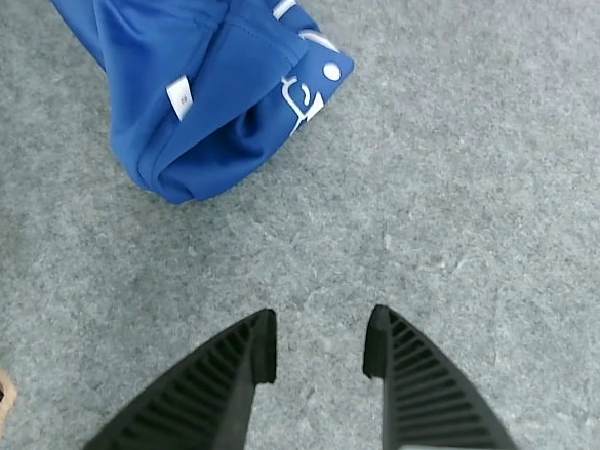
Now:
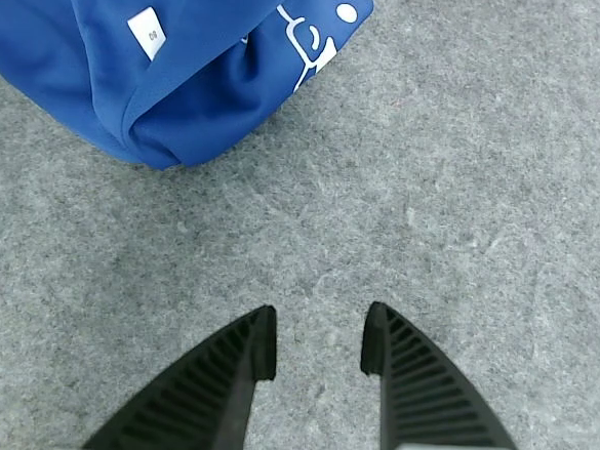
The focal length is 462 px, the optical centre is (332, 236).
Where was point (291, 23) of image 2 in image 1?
[286, 84]
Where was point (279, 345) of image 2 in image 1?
[277, 350]
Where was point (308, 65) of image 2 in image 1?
[300, 117]
